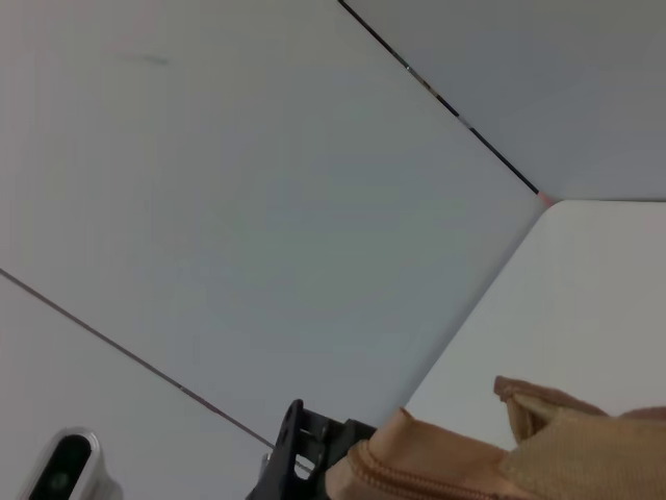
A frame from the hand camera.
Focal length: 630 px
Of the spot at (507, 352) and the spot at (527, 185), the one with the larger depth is the spot at (527, 185).
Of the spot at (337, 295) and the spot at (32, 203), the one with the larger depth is the spot at (337, 295).
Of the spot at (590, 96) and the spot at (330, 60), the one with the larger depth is the spot at (330, 60).
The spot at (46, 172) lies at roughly 56.4 cm from the camera.
